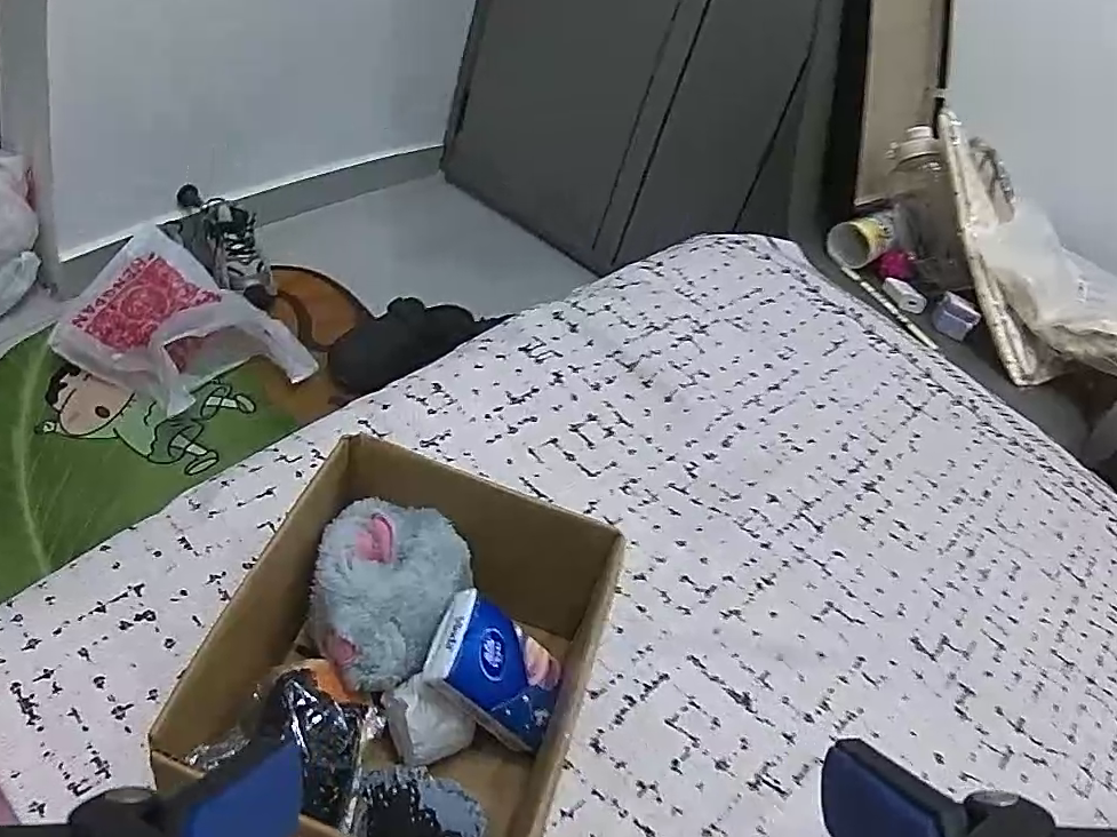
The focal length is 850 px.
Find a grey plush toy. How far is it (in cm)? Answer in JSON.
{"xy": [391, 584], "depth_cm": 39.5}
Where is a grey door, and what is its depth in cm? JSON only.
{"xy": [665, 13], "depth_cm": 129.6}
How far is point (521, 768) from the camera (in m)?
0.424
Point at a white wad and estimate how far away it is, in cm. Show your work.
Position in the image: (431, 724)
Opposite edges: (409, 681), (447, 757)
Size in pixels = sqrt((447 - 409)^2 + (757 - 681)^2) = 85 px
Physical size: about 4.2 cm
Depth = focal length * physical size / size in pixels = 850 * 4.2 / 85 = 42.0 cm
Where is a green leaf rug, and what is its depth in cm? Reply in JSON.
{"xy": [37, 470], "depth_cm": 99.1}
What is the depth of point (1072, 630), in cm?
59.1
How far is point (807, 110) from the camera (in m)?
0.884
